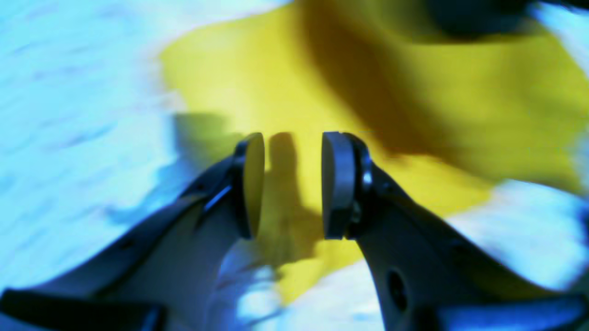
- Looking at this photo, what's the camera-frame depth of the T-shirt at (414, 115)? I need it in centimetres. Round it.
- 20 cm
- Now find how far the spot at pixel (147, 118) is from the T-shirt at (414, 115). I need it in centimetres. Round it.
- 21 cm
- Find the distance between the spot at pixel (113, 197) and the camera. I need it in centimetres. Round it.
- 19 cm
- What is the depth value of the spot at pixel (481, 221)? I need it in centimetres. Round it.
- 20 cm
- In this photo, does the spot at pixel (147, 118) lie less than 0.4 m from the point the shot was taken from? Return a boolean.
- true
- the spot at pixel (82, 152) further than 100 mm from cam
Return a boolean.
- true
